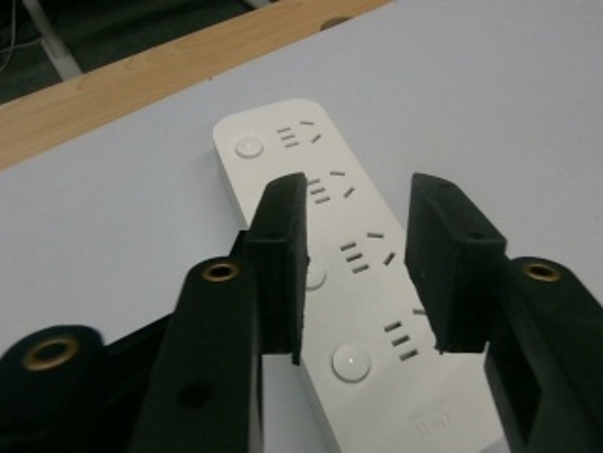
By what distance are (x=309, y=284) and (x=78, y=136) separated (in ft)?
0.654

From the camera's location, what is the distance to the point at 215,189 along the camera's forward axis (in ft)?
0.823

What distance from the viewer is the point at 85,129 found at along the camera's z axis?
12.06 inches

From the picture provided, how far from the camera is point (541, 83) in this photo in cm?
30.5

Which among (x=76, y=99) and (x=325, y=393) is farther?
(x=76, y=99)

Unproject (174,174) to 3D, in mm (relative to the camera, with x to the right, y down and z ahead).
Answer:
(-78, -32, 259)

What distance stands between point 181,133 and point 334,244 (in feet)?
0.488

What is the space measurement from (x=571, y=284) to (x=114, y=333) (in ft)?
0.640

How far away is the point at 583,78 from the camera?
1.007ft

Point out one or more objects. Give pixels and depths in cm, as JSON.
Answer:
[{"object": "strip", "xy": [279, 150], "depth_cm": 22.7}]

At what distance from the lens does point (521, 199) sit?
241 millimetres

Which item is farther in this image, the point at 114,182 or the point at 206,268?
the point at 114,182

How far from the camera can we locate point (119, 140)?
10.84 inches

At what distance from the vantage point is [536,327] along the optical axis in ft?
0.200

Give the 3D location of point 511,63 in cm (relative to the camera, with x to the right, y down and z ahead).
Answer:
(17.1, -13.3, 32.1)

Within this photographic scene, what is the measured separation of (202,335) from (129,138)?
0.805ft

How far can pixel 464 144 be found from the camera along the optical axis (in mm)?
270

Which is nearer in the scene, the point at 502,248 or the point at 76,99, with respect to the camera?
the point at 502,248
